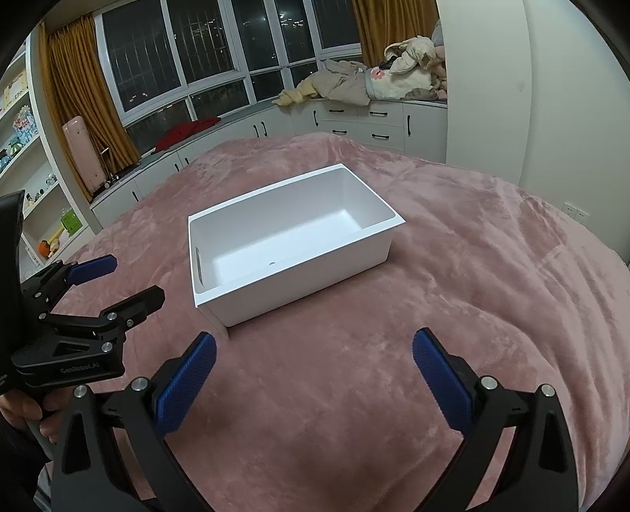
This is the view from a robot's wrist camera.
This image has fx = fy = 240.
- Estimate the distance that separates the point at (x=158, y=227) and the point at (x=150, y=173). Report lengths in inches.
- 39.9 in
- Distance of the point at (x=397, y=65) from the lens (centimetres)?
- 101.6 cm
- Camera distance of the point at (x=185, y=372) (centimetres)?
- 7.7 cm
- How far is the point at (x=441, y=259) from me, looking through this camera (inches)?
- 13.7 in
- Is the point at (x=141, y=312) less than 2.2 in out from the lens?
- No
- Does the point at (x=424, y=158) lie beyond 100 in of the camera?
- No
